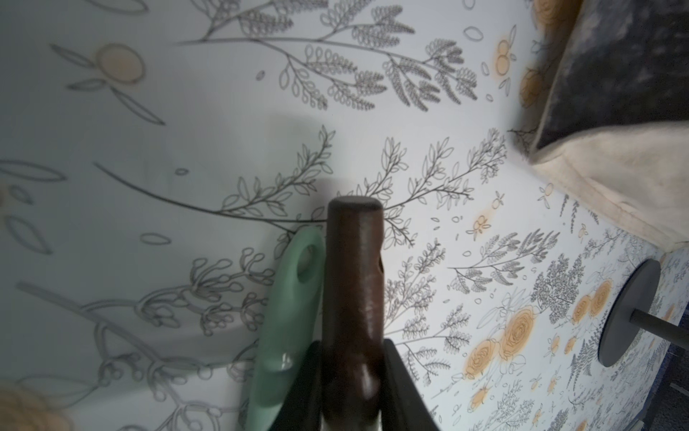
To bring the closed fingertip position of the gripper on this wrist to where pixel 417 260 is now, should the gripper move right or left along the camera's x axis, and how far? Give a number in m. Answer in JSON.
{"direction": "right", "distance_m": 0.034}

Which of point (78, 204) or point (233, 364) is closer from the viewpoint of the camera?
point (78, 204)

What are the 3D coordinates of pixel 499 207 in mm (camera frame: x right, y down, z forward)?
(85, -3, 137)

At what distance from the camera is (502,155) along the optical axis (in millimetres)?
127

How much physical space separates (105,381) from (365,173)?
10.2 centimetres

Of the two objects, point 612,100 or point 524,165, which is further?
point 524,165

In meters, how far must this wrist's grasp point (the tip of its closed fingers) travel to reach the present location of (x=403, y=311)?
0.039

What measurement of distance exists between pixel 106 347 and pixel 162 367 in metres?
0.016

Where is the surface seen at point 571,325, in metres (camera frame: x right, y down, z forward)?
(0.215, 0.100, 0.232)

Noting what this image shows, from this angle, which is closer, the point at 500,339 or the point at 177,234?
the point at 177,234

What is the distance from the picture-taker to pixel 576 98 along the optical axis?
111mm

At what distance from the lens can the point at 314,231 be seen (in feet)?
0.287

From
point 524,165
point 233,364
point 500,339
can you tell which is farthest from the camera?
point 500,339

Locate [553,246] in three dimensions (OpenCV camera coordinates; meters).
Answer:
(0.150, 0.022, 0.177)

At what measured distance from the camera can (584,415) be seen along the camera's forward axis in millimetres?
338

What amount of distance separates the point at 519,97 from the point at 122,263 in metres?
0.172

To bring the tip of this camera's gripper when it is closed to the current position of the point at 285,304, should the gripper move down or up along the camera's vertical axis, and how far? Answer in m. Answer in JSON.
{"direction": "up", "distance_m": 0.021}

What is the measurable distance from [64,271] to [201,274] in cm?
3.1

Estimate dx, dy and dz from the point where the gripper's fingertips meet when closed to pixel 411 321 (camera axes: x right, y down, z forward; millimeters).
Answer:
(33, 2, 32)

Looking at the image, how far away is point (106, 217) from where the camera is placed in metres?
0.063

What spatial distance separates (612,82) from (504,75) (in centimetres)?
4.7

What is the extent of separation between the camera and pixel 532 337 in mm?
198

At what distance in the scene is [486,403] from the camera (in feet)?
0.622

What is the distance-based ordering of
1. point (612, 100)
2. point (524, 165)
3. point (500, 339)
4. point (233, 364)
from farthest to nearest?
1. point (500, 339)
2. point (524, 165)
3. point (612, 100)
4. point (233, 364)

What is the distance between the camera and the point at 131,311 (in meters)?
0.070

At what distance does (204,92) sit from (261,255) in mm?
48

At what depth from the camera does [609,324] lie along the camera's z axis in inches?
10.77
